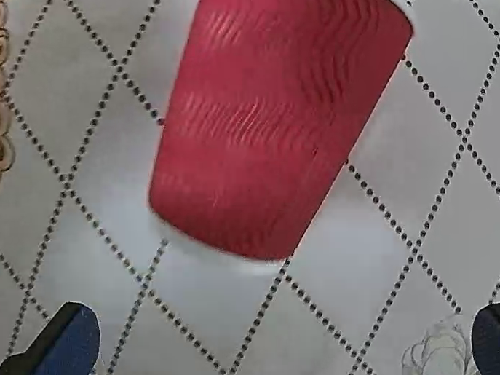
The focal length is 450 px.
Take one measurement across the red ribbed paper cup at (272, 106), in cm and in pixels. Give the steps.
True span ≈ 6.8 cm
Edge pixels: (177, 68), (356, 140)
Apparent span = √((356 − 177)² + (140 − 68)²) = 193 px
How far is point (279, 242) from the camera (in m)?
0.158
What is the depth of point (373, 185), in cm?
21.7
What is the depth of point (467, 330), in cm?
22.5
